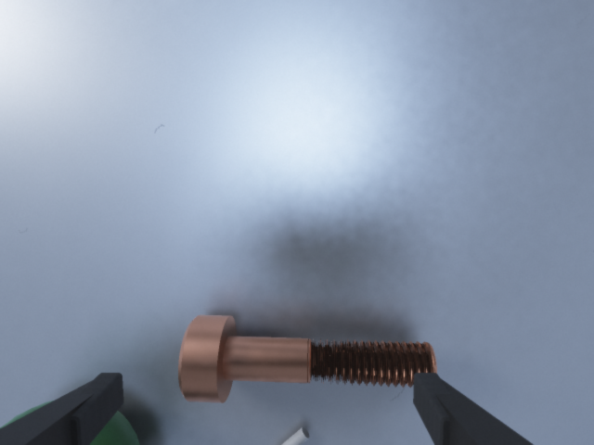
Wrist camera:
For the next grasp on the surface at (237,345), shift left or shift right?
Left.
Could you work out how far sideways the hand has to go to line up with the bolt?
Right: 0.004 meters.
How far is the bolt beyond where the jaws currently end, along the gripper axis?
0.028 meters.
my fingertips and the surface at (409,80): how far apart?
0.118 meters.
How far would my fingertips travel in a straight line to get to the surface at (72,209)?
0.111 meters.
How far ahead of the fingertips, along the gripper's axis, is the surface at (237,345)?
0.032 meters.
